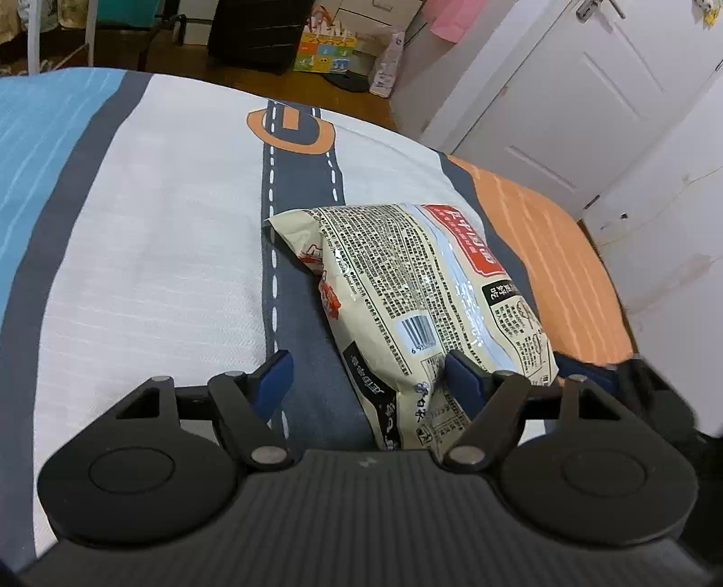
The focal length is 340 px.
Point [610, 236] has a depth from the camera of 126.8 centimetres.
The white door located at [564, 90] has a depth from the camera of 87.1 centimetres.
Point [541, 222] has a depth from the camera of 35.0 centimetres.
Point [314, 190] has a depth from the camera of 23.9 centimetres.
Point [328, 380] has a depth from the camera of 16.2 centimetres.
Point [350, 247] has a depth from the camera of 16.4 centimetres.
